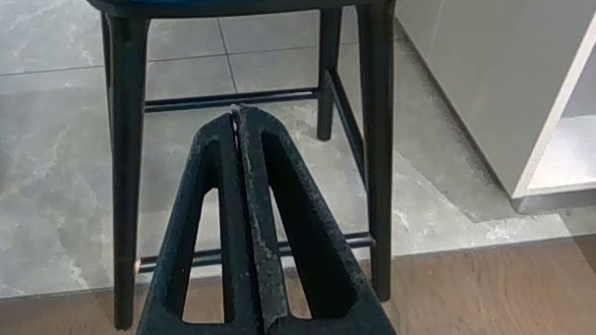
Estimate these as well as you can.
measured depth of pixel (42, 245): 1003 millimeters
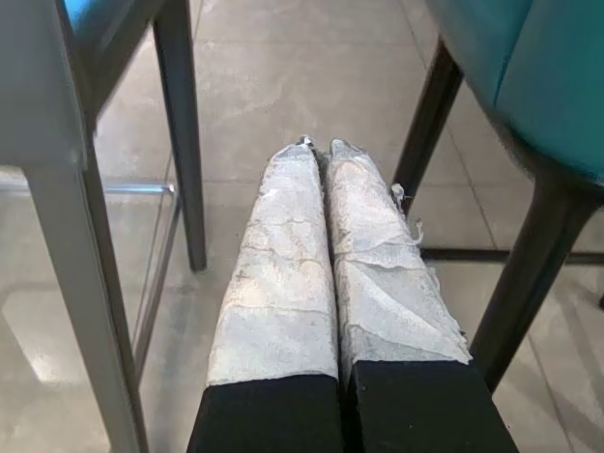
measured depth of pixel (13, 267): 1013 millimeters
